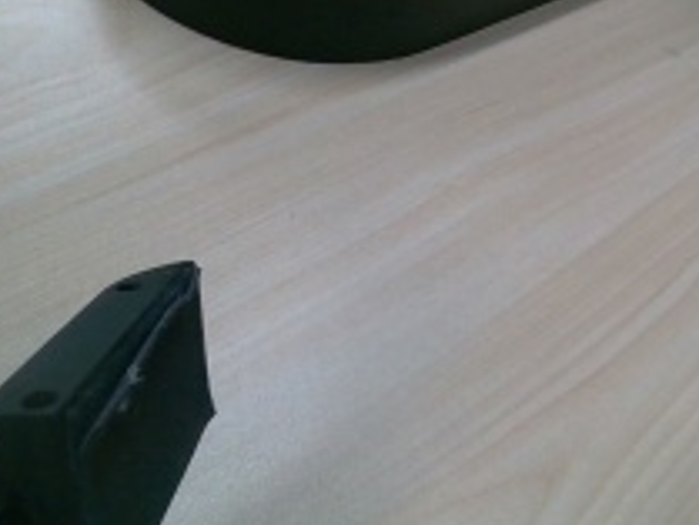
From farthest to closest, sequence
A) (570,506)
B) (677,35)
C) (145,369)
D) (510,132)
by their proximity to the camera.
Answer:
(677,35)
(510,132)
(570,506)
(145,369)

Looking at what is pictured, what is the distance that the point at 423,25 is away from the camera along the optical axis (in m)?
0.227

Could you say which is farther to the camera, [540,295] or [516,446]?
[540,295]

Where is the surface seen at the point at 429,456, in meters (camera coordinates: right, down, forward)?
(0.018, 0.044, 0.163)

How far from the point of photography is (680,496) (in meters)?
0.169

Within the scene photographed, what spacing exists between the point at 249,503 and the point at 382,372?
4.3cm

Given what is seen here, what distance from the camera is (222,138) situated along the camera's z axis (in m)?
0.202

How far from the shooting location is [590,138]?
0.763 ft

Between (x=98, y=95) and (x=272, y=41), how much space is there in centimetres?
5.2

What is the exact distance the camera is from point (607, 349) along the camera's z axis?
0.619ft

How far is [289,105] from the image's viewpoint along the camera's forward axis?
21.4 cm

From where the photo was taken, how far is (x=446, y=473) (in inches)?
6.37

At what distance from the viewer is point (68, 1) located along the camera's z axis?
0.715 ft

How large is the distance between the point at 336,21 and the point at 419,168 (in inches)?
1.96

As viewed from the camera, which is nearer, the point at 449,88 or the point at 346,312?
the point at 346,312

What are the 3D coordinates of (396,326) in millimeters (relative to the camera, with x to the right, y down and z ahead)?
(12, 16, 180)

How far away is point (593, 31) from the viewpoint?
266 millimetres

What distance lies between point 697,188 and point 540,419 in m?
0.108

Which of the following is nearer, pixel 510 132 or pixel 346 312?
pixel 346 312

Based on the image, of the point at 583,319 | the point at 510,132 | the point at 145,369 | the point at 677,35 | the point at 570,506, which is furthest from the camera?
the point at 677,35

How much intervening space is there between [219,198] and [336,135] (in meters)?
0.042

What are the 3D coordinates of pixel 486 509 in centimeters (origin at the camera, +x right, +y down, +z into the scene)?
(3.1, 5.5, 15.9)

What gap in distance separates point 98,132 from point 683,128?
0.624 feet
